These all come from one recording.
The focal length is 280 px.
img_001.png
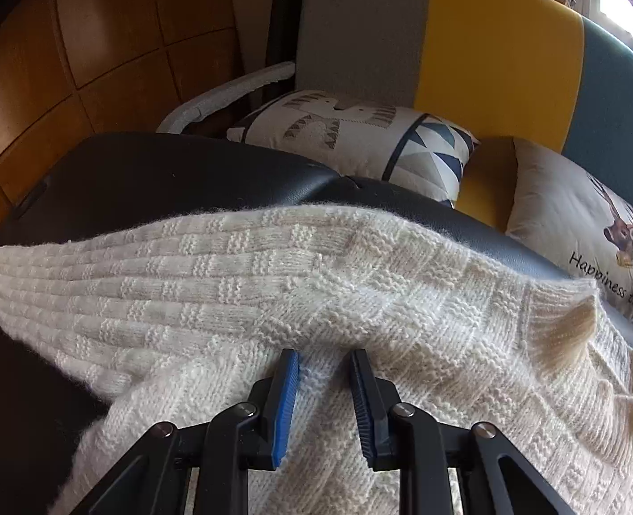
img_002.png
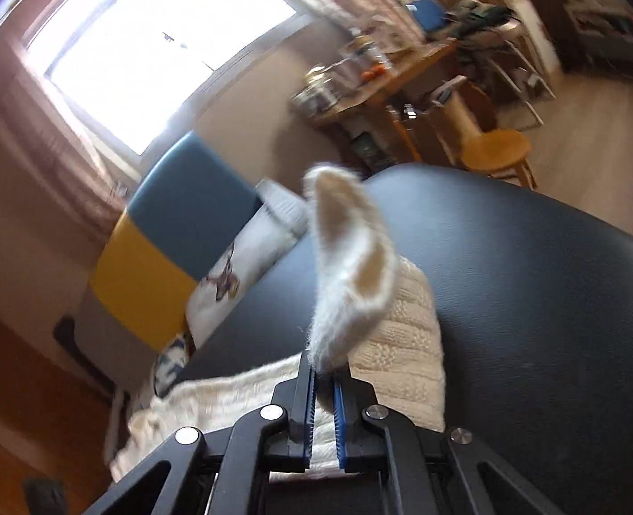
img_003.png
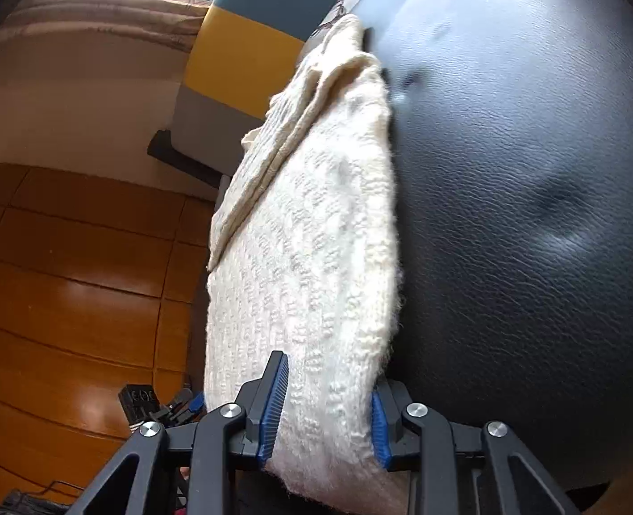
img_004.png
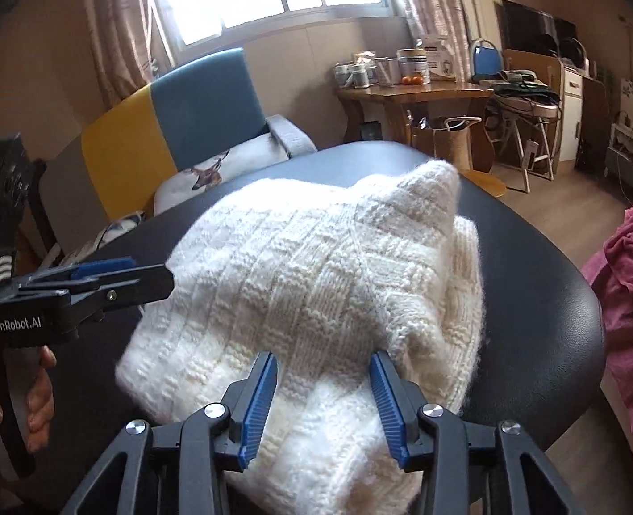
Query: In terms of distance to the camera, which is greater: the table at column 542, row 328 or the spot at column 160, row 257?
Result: The spot at column 160, row 257
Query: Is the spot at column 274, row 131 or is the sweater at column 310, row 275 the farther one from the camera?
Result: The spot at column 274, row 131
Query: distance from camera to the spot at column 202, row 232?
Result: 21.3 centimeters
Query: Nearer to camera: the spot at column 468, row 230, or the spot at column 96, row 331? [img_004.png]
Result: The spot at column 468, row 230
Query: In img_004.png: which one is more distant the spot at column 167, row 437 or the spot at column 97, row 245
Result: The spot at column 97, row 245
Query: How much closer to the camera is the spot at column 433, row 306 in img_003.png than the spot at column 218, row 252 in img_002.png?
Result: 80.7 centimeters
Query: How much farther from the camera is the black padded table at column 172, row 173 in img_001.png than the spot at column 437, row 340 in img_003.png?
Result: 16.6 centimeters
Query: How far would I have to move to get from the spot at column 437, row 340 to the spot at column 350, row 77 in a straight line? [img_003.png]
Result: 21.5 centimeters
